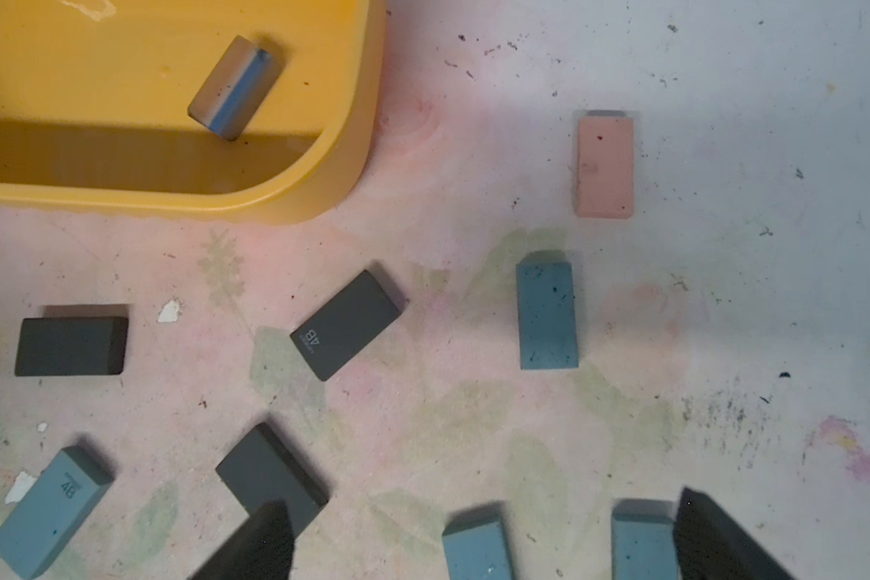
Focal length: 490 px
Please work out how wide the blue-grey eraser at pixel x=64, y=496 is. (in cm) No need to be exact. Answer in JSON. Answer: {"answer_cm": 3}
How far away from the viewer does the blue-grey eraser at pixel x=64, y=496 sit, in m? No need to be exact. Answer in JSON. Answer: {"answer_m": 0.21}
